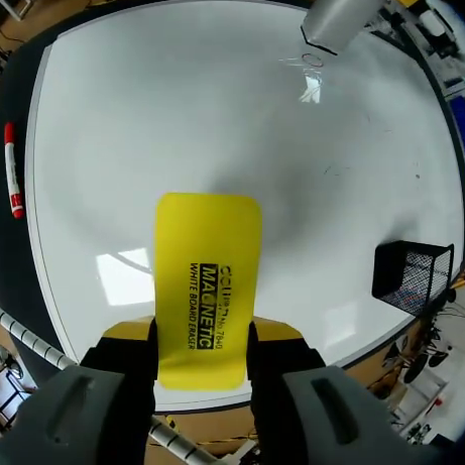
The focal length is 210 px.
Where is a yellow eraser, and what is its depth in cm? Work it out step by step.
Position in the image: (208, 233)
Endpoints: (155, 290), (254, 294)
Size in pixels = √((254 - 155)² + (294 - 290)²) = 99 px
True size ≈ 4.7 cm
Distance = focal length · true size / size in pixels = 210 · 4.7 / 99 = 10.0 cm
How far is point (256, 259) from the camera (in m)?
0.10
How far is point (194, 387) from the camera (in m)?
0.09
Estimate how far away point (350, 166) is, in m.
0.20
